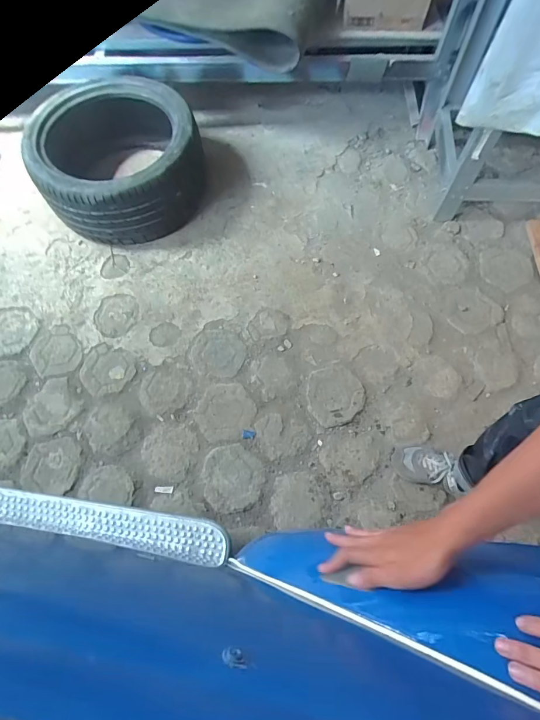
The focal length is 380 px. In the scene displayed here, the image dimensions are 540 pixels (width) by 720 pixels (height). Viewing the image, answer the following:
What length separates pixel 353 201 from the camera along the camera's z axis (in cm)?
148.2

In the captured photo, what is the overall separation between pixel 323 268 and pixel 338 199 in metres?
0.311

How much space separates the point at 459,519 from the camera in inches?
15.02

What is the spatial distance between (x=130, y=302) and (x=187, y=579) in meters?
0.967

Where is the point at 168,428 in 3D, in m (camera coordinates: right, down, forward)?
(-0.312, 0.210, 1.160)

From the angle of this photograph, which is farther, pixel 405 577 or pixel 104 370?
pixel 104 370

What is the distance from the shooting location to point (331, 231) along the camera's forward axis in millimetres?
1459

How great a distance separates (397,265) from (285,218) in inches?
18.38

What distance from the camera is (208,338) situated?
1268 mm

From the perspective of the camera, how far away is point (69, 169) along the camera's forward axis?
64.47 inches

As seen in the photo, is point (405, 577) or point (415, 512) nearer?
point (405, 577)

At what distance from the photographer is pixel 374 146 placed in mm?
1539

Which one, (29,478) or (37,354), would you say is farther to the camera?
(37,354)

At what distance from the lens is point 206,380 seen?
1.226 metres

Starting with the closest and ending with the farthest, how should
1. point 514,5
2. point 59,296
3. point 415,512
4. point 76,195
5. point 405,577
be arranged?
point 405,577 < point 514,5 < point 415,512 < point 76,195 < point 59,296

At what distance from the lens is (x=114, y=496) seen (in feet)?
3.518

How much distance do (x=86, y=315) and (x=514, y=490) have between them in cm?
130.4

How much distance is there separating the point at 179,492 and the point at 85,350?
1.831 ft

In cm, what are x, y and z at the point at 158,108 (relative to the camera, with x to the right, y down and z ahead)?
(-40.1, -90.5, 135.8)

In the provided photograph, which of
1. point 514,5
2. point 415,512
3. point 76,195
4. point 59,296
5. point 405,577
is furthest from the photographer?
point 59,296

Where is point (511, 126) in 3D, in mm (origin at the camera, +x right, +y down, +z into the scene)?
(672, -651, 1051)

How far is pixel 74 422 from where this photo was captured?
3.785 ft

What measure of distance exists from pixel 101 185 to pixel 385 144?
111.7cm
